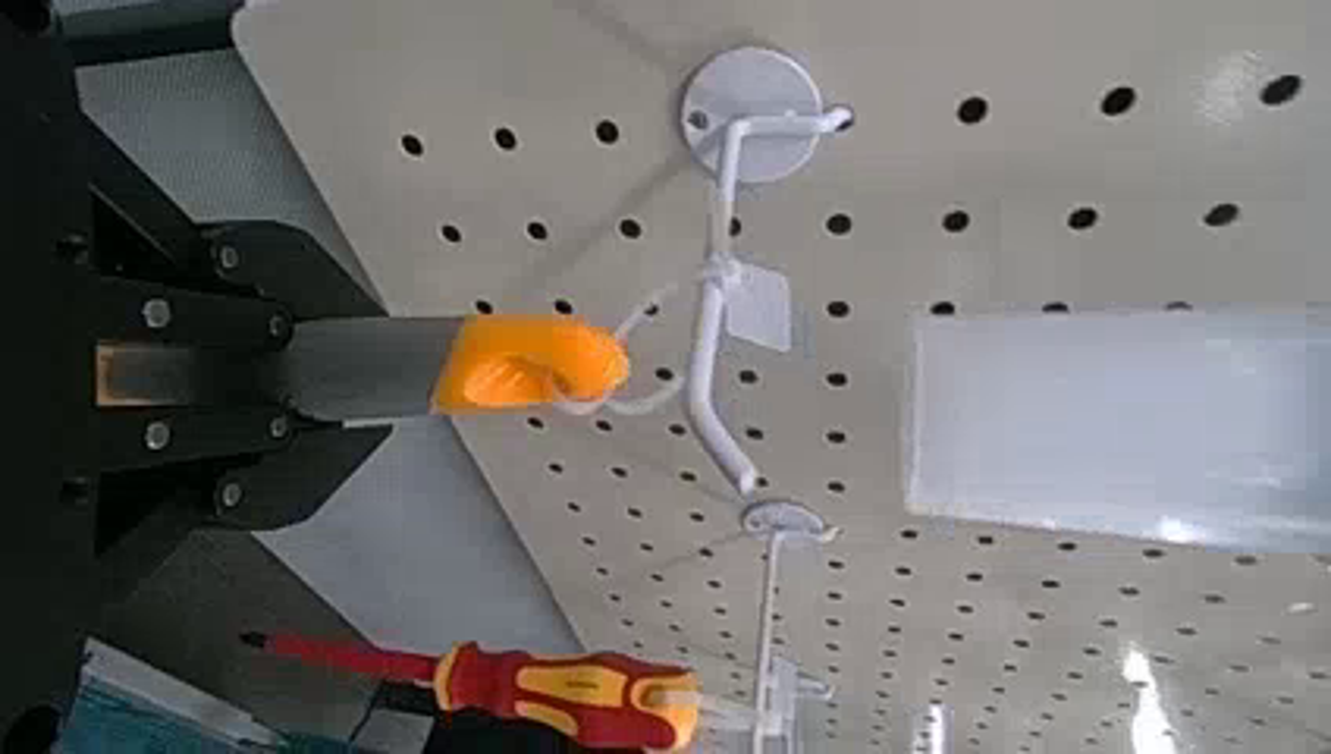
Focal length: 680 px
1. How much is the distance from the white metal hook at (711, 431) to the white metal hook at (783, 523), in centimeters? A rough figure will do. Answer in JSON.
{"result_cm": 19}
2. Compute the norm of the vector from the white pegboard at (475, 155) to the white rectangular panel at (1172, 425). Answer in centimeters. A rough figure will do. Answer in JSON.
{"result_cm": 17}
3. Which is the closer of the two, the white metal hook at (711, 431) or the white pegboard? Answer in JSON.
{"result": "white metal hook"}
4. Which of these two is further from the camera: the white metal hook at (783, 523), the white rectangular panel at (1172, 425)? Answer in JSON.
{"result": "white metal hook"}
